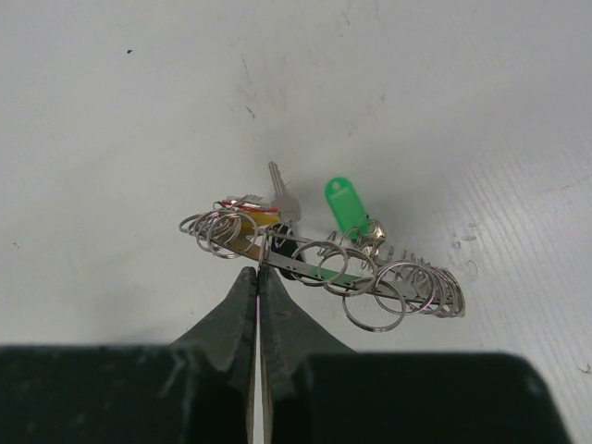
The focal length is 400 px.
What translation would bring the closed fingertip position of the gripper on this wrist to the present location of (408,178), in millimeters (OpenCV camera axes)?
(92, -49, 139)

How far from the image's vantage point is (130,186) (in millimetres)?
368

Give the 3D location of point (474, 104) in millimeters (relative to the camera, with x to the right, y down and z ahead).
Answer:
(117, -77, 272)

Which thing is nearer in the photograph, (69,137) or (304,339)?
(304,339)

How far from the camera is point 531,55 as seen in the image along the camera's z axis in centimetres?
26.1

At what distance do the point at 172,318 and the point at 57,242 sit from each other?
6.36 inches

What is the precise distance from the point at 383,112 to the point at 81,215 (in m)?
0.306

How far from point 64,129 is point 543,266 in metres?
0.435

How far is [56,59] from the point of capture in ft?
1.293

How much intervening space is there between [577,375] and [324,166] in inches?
8.28

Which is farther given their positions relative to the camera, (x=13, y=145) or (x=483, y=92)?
(x=13, y=145)

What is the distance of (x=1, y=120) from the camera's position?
0.427 metres

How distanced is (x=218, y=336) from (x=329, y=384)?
0.054 metres

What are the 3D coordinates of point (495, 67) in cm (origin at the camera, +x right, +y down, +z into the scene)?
(12.7, -10.0, 26.7)

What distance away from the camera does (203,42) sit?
0.336 metres

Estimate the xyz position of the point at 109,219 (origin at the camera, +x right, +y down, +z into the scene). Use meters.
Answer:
(-0.184, -0.002, 0.378)

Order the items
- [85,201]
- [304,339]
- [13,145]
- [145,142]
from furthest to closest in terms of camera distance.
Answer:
[13,145], [85,201], [145,142], [304,339]

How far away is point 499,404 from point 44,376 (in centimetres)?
3.6

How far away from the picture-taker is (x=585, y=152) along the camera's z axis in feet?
0.835

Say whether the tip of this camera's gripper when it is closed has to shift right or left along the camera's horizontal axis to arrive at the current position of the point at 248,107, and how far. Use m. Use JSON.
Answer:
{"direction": "left", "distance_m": 0.026}

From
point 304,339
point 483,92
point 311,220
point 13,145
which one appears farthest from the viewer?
point 13,145

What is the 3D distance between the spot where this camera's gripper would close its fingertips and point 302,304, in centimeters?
17.3

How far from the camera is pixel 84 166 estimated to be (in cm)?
38.7

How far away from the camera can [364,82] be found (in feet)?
0.966

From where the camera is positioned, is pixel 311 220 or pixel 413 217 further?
pixel 311 220

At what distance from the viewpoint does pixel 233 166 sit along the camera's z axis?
0.332 m

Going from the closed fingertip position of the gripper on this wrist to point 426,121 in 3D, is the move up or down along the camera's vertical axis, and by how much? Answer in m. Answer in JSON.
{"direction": "up", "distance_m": 0.088}
